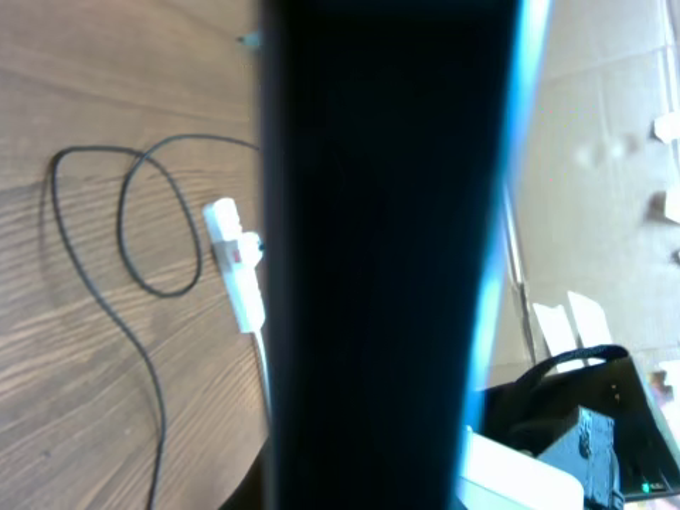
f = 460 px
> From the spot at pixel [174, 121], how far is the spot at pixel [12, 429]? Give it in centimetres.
44.0
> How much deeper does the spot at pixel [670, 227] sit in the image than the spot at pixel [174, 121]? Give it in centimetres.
20.2
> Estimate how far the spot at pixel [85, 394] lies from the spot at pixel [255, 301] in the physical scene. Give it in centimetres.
32.2
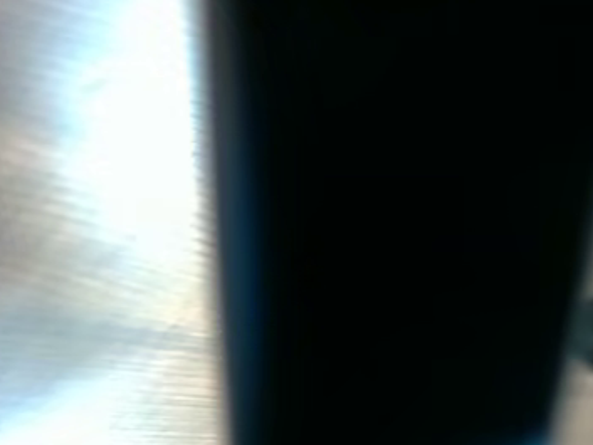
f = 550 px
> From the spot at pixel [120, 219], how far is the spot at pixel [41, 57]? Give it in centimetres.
6.9
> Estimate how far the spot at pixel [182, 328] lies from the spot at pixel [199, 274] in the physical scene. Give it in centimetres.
2.7
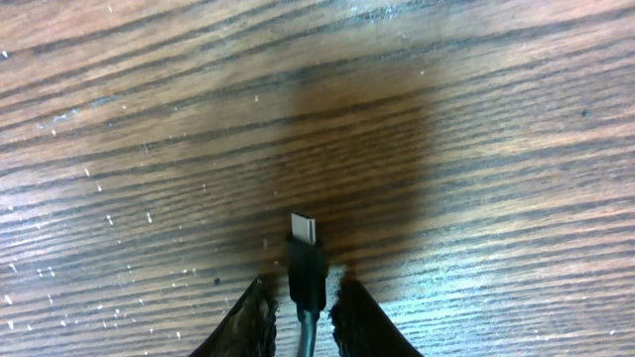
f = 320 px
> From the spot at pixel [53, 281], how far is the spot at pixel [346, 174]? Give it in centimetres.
10.3
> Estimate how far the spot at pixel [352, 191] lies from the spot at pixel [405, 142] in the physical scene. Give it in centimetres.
1.9
